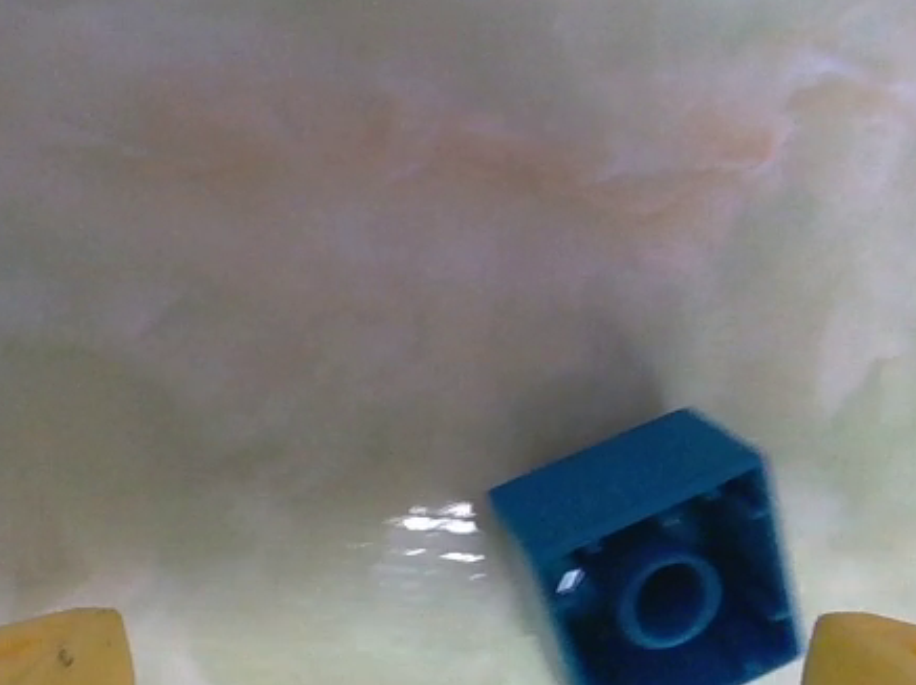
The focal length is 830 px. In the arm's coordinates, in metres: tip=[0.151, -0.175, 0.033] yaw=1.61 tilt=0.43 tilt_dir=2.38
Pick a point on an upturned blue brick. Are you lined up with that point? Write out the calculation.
Upturned blue brick: pixel (657, 577)
Going straight down, the gripper lands at: (418, 524)
Offset right in the image ~ 0.029 m
Offset up in the image ~ -0.004 m
Image right, in the arm's axes = (cos(yaw), sin(yaw)) = (cos(1.61), sin(1.61)) = (-0.039, 0.999)
Image up, in the arm's axes = (-sin(yaw), cos(yaw)) = (-0.999, -0.039)
Move = offset right * image right + offset up * image up = 0.029 * (-0.039, 0.999) + (-0.004) * (-0.999, -0.039) = (0.003, 0.029) m
Target = tip + move = (0.151, -0.175) + (0.003, 0.029) = (0.154, -0.146) m
Distance to move = sqrt(0.003**2 + 0.029**2) = 0.029 m
Lined up (within 0.02 m)? 0.029 >= 0.02, so no
